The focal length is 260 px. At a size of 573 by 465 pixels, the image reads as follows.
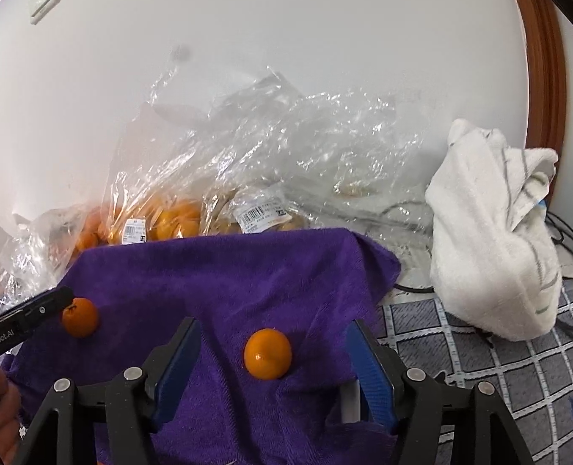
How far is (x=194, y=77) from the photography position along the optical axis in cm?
29.3

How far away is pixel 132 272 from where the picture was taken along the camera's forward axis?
251mm

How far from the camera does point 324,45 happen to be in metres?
0.266

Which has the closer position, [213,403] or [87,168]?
[213,403]

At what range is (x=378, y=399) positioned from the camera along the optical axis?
0.223ft

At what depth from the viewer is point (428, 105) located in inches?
11.66

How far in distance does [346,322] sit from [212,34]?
0.360 m

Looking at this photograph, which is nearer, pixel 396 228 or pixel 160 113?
pixel 396 228

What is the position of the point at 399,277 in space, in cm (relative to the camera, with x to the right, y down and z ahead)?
(9.9, 3.7, 21.0)

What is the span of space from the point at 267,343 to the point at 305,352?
2.9 cm

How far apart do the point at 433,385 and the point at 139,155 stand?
39.2 cm

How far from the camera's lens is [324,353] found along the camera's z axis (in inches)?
5.84

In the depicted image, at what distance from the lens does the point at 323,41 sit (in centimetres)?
26.4

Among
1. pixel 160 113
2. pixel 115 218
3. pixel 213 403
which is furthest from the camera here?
pixel 115 218

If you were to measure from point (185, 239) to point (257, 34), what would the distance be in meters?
0.270

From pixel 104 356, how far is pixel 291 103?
0.341 m

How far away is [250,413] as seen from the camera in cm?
13.2

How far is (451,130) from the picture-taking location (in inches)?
11.79

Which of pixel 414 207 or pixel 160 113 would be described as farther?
pixel 160 113

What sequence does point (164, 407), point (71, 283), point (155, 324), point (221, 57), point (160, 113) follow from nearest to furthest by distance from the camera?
point (164, 407)
point (155, 324)
point (71, 283)
point (221, 57)
point (160, 113)

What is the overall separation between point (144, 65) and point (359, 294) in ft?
1.292

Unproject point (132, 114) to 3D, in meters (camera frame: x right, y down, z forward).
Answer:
(-0.229, -0.186, 0.318)

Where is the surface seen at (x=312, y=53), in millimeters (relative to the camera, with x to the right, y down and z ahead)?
(36, -230, 274)
